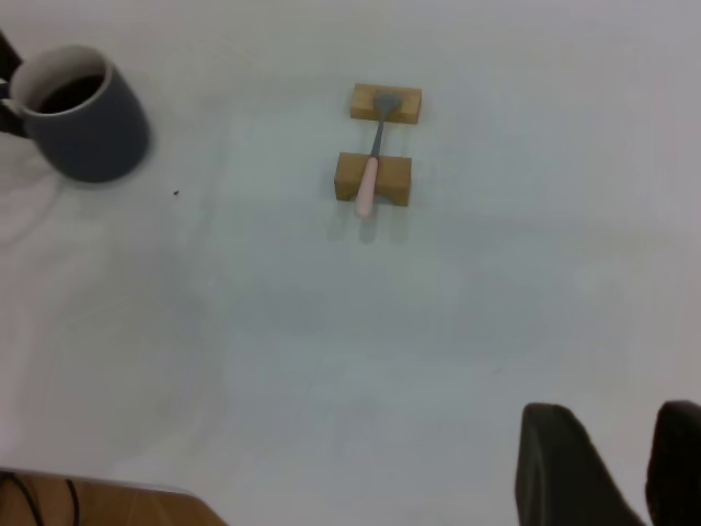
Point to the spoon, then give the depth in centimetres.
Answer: 366,193, 52.8 cm
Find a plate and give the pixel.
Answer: I can't spot any plate.
